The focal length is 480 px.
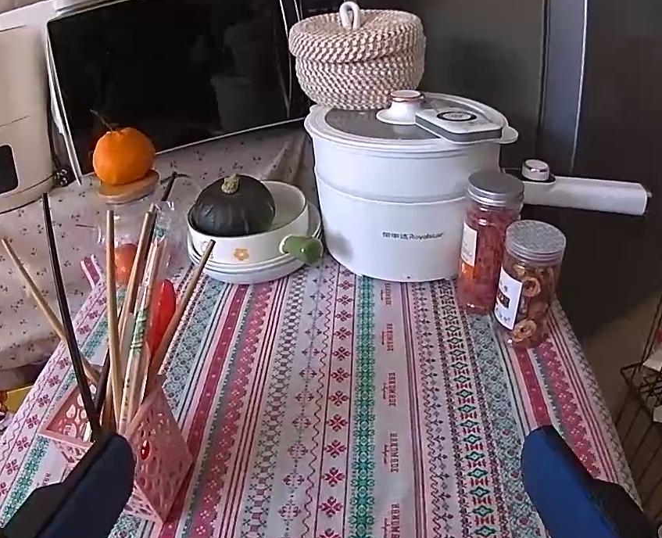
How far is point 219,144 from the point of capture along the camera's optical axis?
75.3 cm

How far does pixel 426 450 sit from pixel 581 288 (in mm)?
552

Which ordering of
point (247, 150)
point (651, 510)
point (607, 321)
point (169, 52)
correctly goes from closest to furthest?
point (651, 510)
point (169, 52)
point (247, 150)
point (607, 321)

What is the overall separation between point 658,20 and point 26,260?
1081 millimetres

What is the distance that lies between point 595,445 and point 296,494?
0.26 metres

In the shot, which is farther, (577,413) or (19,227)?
(19,227)

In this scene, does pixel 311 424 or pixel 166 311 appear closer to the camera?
pixel 166 311

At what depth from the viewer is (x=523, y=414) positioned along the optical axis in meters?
0.39

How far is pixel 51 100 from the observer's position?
26.22 inches

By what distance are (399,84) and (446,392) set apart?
1.152 feet

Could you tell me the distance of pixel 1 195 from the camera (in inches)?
24.63

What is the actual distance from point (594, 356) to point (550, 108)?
19.65 inches

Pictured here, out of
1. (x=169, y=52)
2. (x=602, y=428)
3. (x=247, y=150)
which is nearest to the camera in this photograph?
(x=602, y=428)

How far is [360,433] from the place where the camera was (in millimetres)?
395

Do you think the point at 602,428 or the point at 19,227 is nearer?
the point at 602,428

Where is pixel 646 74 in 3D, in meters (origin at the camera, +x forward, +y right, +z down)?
(0.599, 0.498, -0.317)

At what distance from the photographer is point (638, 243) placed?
0.82 meters

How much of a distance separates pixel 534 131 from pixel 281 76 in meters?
0.39

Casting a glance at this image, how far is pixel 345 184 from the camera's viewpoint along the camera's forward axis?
0.51 metres

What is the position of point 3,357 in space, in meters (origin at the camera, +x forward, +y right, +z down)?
(0.666, -0.553, 0.140)

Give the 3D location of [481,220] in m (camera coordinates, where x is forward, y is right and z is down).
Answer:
(0.457, 0.148, -0.048)

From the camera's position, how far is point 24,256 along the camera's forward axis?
0.66 meters

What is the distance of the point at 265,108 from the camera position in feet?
2.38
